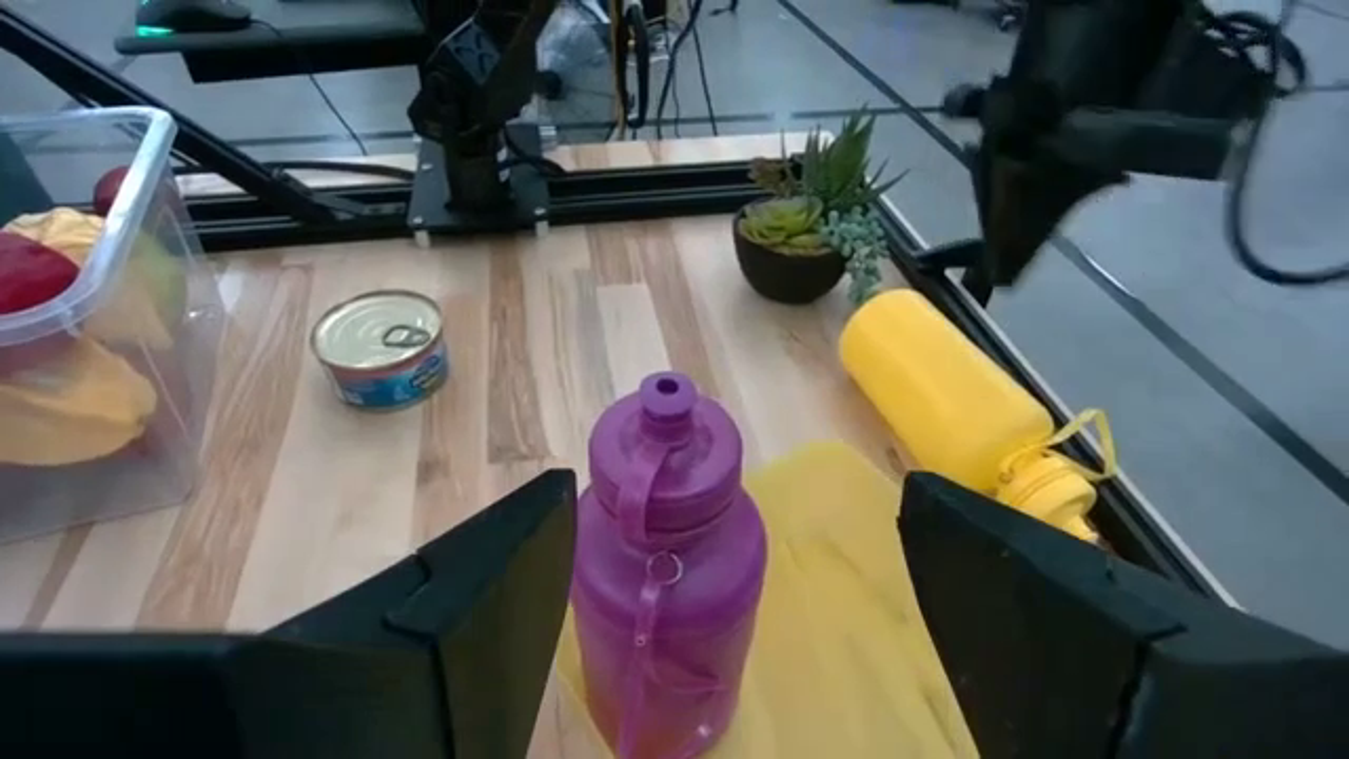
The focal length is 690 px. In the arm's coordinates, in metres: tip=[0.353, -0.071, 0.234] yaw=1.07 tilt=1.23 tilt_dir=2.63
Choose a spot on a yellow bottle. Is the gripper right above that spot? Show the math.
Yellow bottle: pixel (953, 407)
Where the gripper would land: below the image
Gap right in the image ≈ 0.159 m
Gap up in the image ≈ 0.230 m
Image right, in the arm's axes = (cos(yaw), sin(yaw)) = (cos(1.07), sin(1.07)) = (0.480, 0.877)
Image up, in the arm's axes = (-sin(yaw), cos(yaw)) = (-0.877, 0.480)
Move = gap right × image right + gap up × image up = 0.159 × (0.480, 0.877) + 0.230 × (-0.877, 0.480) = (-0.125, 0.250) m
Goal = tip + move = (0.353, -0.071) + (-0.125, 0.250) = (0.228, 0.179) m
Length of the move = √((-0.125)² + 0.250²) = 0.280 m
Lined up (within 0.02 m)? 0.280 ≥ 0.02, so no
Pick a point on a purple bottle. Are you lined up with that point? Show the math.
Purple bottle: pixel (669, 553)
Where the gripper would land: below the image
Gap right in the image ≈ -0.010 m
Gap up in the image ≈ 0.056 m
Image right, in the arm's axes = (cos(yaw), sin(yaw)) = (cos(1.07), sin(1.07)) = (0.480, 0.877)
Image up, in the arm's axes = (-sin(yaw), cos(yaw)) = (-0.877, 0.480)
Move = gap right × image right + gap up × image up = -0.010 × (0.480, 0.877) + 0.056 × (-0.877, 0.480) = (-0.054, 0.018) m
Goal = tip + move = (0.353, -0.071) + (-0.054, 0.018) = (0.299, -0.053) m
Length of the move = √((-0.054)² + 0.018²) = 0.057 m
Lined up (within 0.02 m)? 0.057 ≥ 0.02, so no
